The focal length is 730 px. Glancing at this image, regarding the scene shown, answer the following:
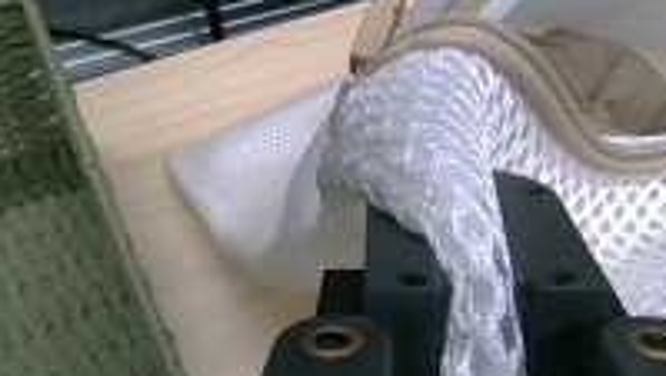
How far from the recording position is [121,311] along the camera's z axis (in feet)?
1.294

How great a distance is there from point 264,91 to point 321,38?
0.190ft

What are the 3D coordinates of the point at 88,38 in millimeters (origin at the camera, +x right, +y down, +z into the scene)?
(-417, -256, 1314)

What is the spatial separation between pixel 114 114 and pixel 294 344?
1.371 feet

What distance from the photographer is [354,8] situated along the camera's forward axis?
0.513 meters

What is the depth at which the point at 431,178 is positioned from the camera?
0.321 feet

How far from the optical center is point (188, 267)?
0.415m

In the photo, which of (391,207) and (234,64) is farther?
(234,64)

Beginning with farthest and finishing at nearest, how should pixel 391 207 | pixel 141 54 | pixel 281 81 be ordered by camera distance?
pixel 141 54
pixel 281 81
pixel 391 207

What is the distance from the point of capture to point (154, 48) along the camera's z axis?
131.7 cm

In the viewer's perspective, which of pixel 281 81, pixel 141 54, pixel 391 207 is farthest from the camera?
pixel 141 54

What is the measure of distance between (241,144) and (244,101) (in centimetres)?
3.4

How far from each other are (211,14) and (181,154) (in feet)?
2.727

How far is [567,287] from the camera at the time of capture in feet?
0.263

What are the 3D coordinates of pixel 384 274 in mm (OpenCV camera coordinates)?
(6, 10, 86)

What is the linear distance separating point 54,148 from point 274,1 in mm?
1002

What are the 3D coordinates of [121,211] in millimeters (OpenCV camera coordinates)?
(-121, 14, 433)

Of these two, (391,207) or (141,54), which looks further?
(141,54)

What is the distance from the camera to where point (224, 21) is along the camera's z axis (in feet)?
4.457

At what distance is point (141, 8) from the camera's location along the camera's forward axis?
136.9 centimetres

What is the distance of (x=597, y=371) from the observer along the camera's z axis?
7.2 centimetres

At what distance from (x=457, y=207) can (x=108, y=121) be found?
0.405m
